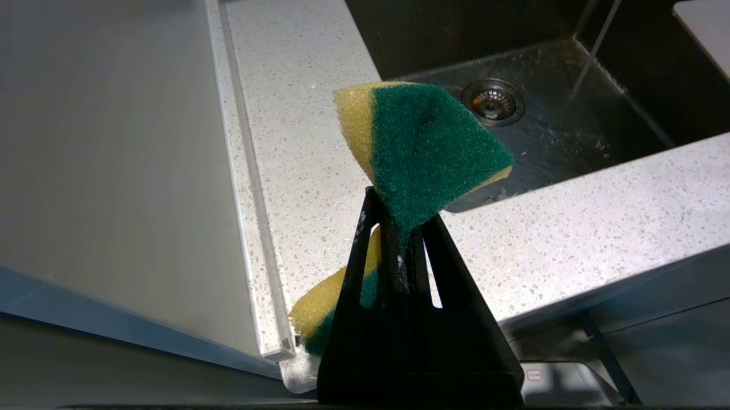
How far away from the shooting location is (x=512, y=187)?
1.987 ft
